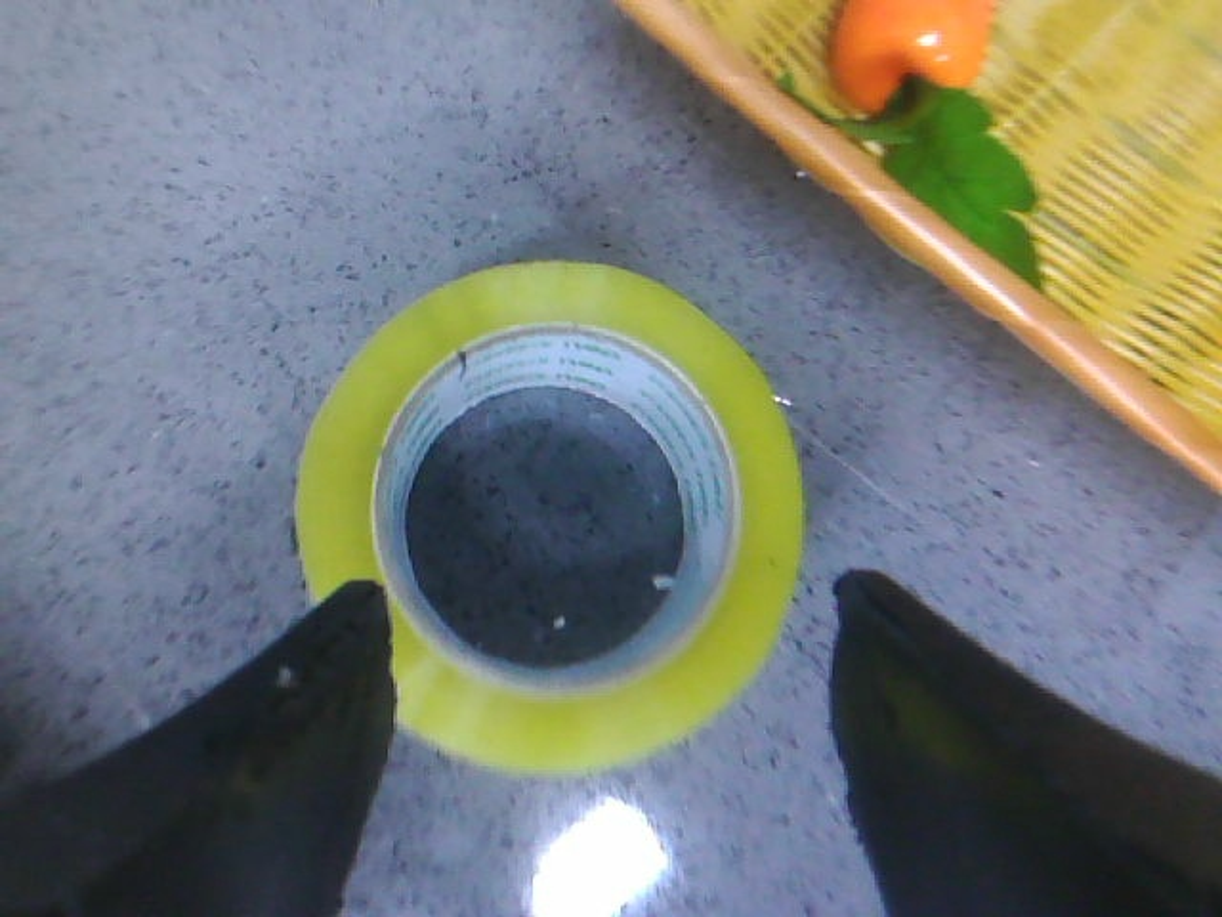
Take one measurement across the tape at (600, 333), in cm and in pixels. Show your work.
True size ≈ 11.1 cm
Edge pixels: (413, 307), (701, 720)
Size in pixels = sqrt((701 - 413)^2 + (720 - 307)^2) = 504 px
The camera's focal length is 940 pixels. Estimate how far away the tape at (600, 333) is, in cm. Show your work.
Depth = focal length * true size / size in pixels = 940 * 11.1 / 504 = 20.7 cm
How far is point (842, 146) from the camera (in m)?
0.23
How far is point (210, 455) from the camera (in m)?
0.25
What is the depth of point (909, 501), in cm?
26.7
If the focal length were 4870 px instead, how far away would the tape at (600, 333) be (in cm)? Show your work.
Depth = focal length * true size / size in pixels = 4870 * 11.1 / 504 = 107.3 cm
